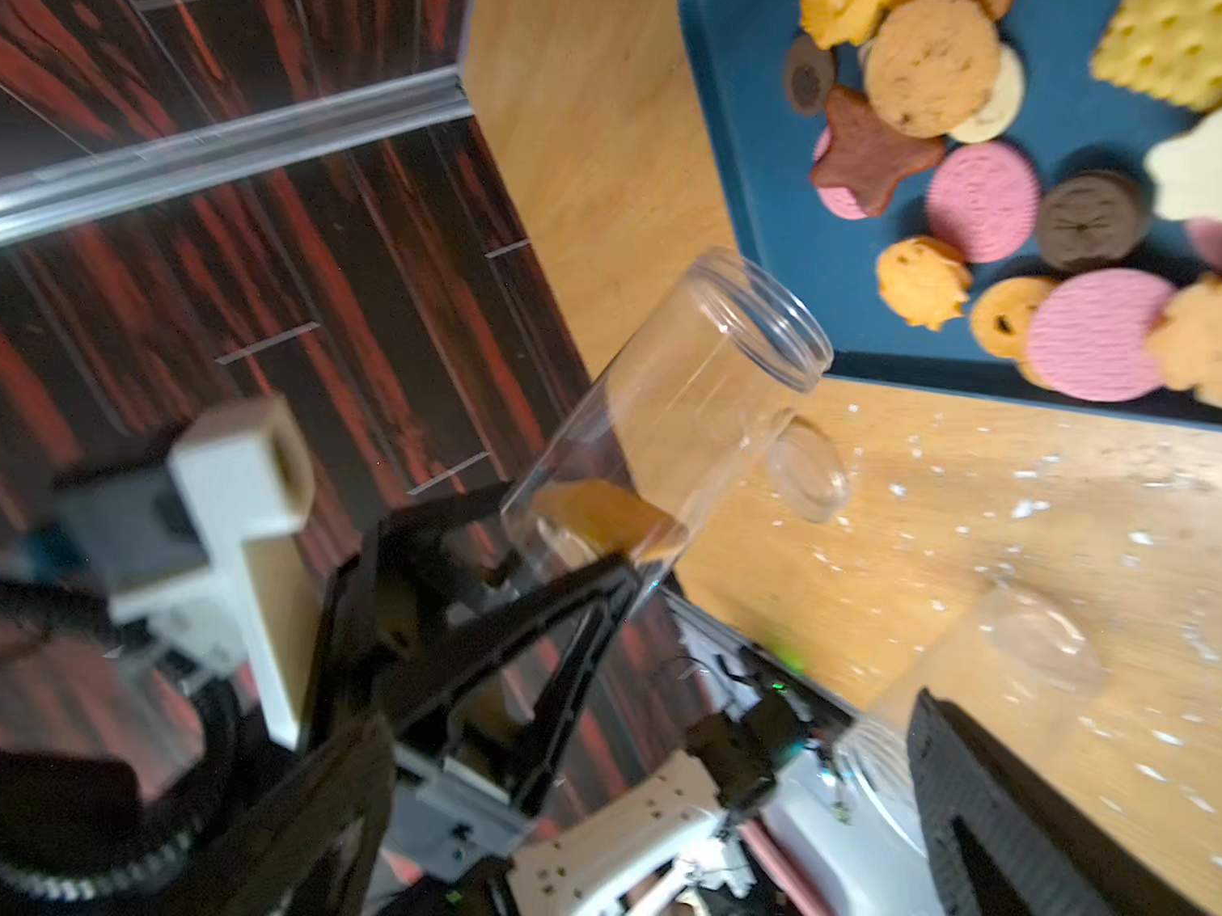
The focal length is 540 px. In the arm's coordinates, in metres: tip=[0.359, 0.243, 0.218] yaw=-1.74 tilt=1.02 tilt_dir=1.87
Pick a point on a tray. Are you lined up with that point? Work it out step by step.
Tray: pixel (733, 114)
Spot straight below the gripper: (1169, 322)
Error right in the picture ≈ -0.218 m
Error up in the picture ≈ -0.016 m (measured parallel to the ground, though from here the point appears above the landing spot)
Picture right, in the arm's axes = (cos(yaw), sin(yaw)) = (cos(-1.74), sin(-1.74)) = (-0.168, -0.986)
Picture up, in the arm's axes = (-sin(yaw), cos(yaw)) = (0.986, -0.168)
Move = error right × picture right + error up × picture up = -0.218 × (-0.168, -0.986) + (-0.016) × (0.986, -0.168) = (0.021, 0.218) m
Goal = tip + move = (0.359, 0.243) + (0.021, 0.218) = (0.380, 0.461) m
Length of the move = √(0.021² + 0.218²) = 0.219 m
Lined up (within 0.02 m)? 0.219 ≥ 0.02, so no
